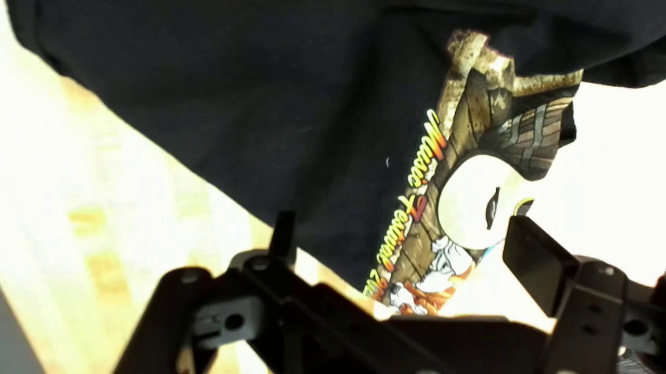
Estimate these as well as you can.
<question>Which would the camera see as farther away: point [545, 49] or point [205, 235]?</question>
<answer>point [205, 235]</answer>
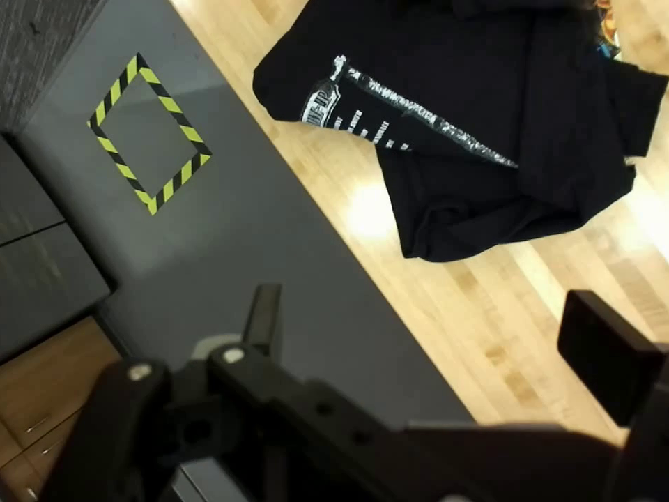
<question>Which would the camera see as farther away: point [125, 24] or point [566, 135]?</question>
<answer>point [125, 24]</answer>
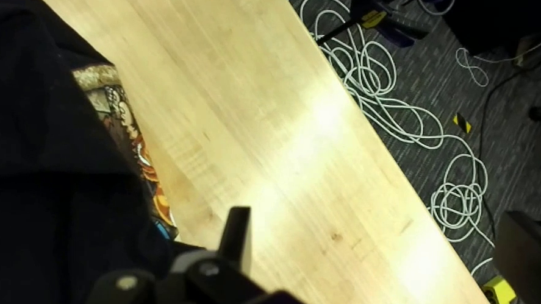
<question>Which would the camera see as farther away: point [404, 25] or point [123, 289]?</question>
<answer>point [404, 25]</answer>
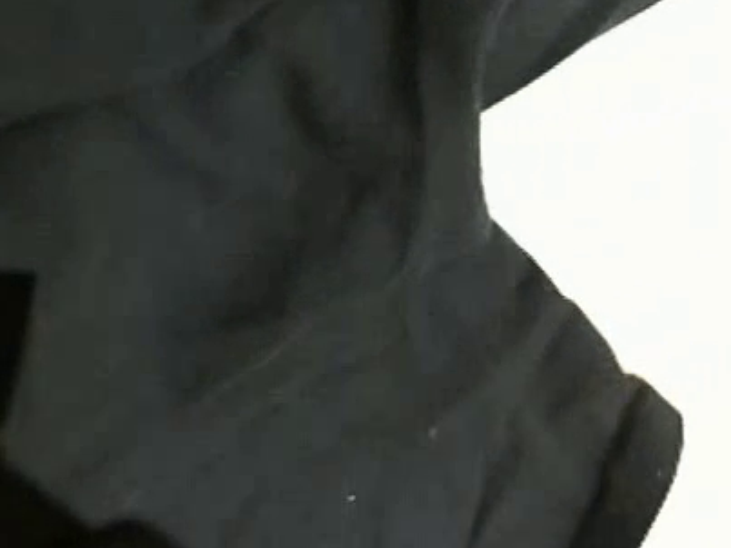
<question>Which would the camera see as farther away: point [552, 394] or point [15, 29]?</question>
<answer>point [552, 394]</answer>
